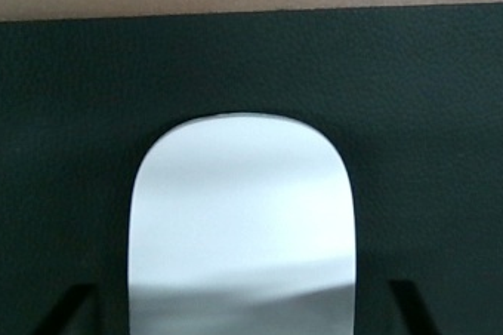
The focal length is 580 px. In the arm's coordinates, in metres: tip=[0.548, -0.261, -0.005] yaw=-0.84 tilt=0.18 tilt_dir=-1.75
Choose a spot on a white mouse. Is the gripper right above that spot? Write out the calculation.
White mouse: pixel (244, 255)
Where the gripper would land: (245, 300)
Gap right in the image ≈ 0.000 m
Gap up in the image ≈ 0.020 m
Image right, in the arm's axes = (cos(yaw), sin(yaw)) = (cos(-0.84), sin(-0.84)) = (0.667, -0.745)
Image up, in the arm's axes = (-sin(yaw), cos(yaw)) = (0.745, 0.667)
Move = gap right * image right + gap up * image up = 0.000 * (0.667, -0.745) + 0.020 * (0.745, 0.667) = (0.015, 0.013) m
New position = tip + move = (0.548, -0.261) + (0.015, 0.013) = (0.563, -0.248) m
Distance to move = sqrt(0.015^2 + 0.013^2) = 0.01985 m
Lined up (within 0.02 m)? 0.01985 < 0.02, so yes
